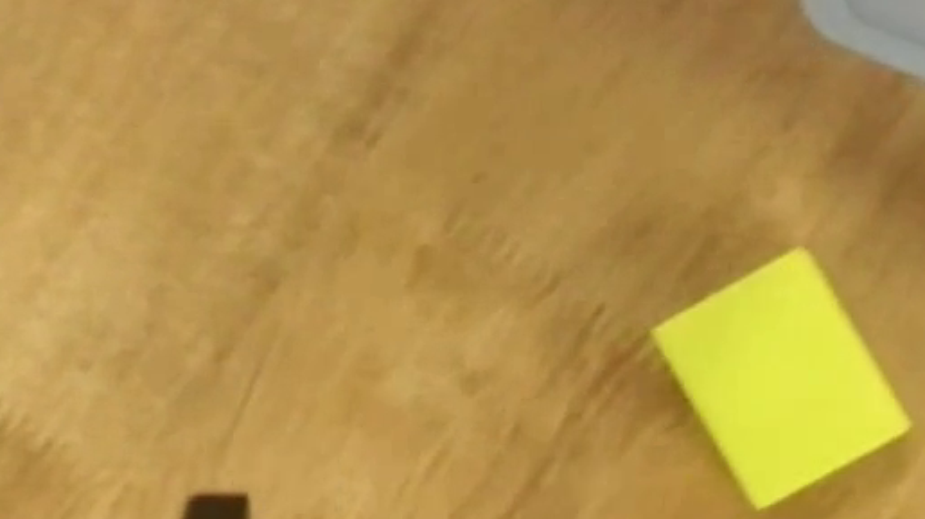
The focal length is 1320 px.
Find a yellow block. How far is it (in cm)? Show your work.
Position in the image: (780, 379)
Endpoints: (725, 286), (835, 473)
Size in the image = √((835 − 725)² + (473 − 286)²) = 217 px
Actual size ≈ 3.5 cm
Distance from the camera = focal length × actual size / size in the image = 1320 × 3.5 / 217 = 21.3 cm
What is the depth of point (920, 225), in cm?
23.7
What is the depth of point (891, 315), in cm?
23.8
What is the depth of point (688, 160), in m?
0.24
